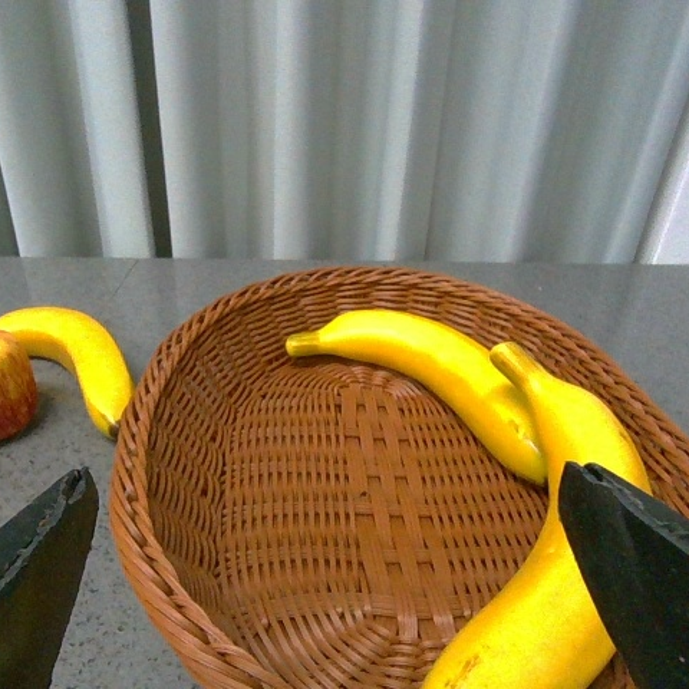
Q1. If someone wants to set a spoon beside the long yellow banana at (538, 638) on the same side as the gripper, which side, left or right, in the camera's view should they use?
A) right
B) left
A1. B)

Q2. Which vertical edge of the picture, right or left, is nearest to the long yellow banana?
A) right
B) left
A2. A)

